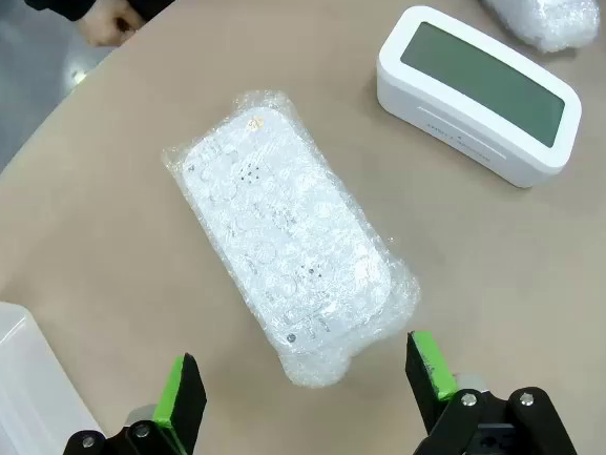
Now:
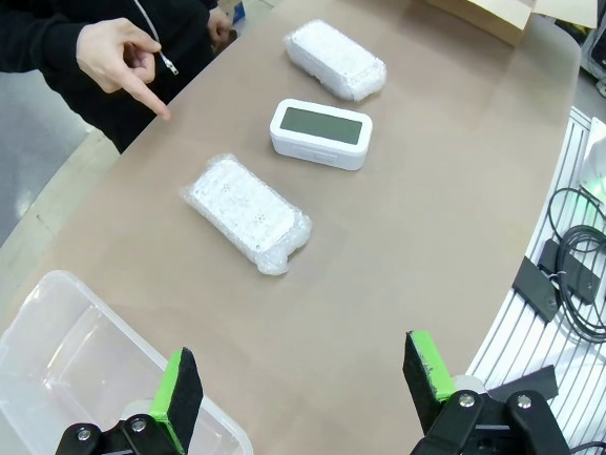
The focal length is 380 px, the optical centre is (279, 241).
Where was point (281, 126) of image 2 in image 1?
[404, 58]
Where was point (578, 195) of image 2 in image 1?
out of view
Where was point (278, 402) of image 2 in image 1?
out of view
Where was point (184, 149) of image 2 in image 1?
[204, 65]
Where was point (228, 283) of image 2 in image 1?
[228, 351]
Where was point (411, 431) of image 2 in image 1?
out of view
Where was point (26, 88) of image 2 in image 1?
out of view
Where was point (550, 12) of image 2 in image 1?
out of view
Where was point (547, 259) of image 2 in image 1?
out of view
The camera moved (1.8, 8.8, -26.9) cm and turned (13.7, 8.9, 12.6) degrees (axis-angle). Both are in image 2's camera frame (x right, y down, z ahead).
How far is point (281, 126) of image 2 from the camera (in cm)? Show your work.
In image 1: (404, 58)
Lens distortion: too large to triangulate
Depth by eye ≈ 50.4 cm
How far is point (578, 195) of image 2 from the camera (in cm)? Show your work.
In image 1: out of view, so can't triangulate
Depth by eye ≈ 63.1 cm
